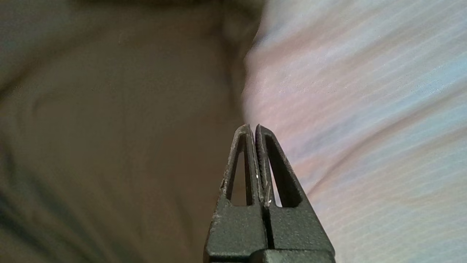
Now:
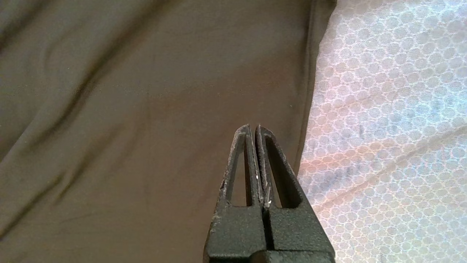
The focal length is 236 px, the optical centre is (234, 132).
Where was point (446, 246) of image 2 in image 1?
[394, 235]
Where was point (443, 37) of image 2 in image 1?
[339, 69]
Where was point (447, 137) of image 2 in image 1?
[368, 143]
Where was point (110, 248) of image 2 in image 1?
out of view
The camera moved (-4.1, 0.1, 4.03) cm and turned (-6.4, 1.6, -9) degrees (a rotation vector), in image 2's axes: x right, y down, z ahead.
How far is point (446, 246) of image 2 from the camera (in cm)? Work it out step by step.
Match in image 1: (394, 235)
Lens distortion: small
Corrected for the turn = (394, 235) rotated by (6.4, -1.6, 9) degrees = (363, 225)
Disparity in x = 363 - 446 = -83 px
Pixels from centre = 363 - 234 = 129 px
Depth = (focal length * move right - pixels from centre * move ahead) / disparity = (236 * (-4.1) - 129 * 4.03) / (-83) = (-967.6 - 519.87) / (-83) = -1487.47 / (-83) = 17.9 cm
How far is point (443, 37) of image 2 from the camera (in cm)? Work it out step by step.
Match in image 1: (339, 69)
Lens distortion: small
Corrected for the turn = (339, 69) rotated by (6.4, -1.6, 9) degrees = (345, 58)
Disparity in x = 345 - 443 = -98 px
Pixels from centre = 345 - 234 = 111 px
Depth = (focal length * move right - pixels from centre * move ahead) / disparity = (236 * (-4.1) - 111 * 4.03) / (-98) = (-967.6 - 447.33) / (-98) = -1414.93 / (-98) = 14.4 cm
